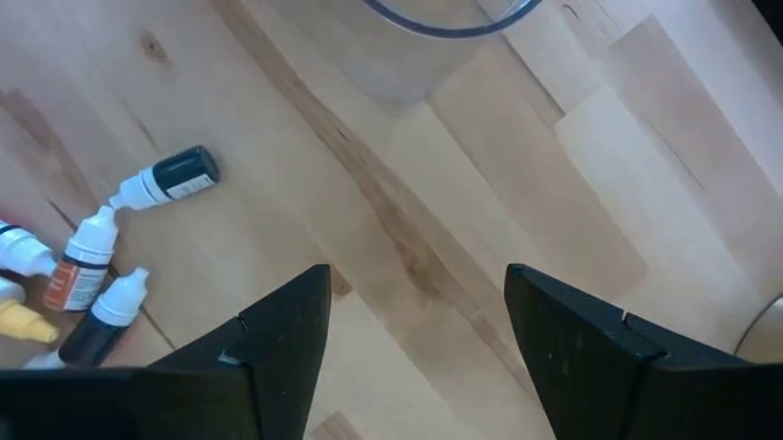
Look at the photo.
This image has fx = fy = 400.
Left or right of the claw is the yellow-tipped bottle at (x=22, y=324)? Hmm, left.
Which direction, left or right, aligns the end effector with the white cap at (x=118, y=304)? Easy: left.
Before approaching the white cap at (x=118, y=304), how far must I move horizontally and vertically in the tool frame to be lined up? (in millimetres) Go 134 millimetres to the left and 43 millimetres down.
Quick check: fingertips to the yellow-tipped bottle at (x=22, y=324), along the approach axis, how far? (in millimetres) It's 47 millimetres.
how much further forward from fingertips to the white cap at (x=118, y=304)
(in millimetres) It's 58 millimetres.
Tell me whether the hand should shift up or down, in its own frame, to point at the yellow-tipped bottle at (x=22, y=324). The gripper should go down.
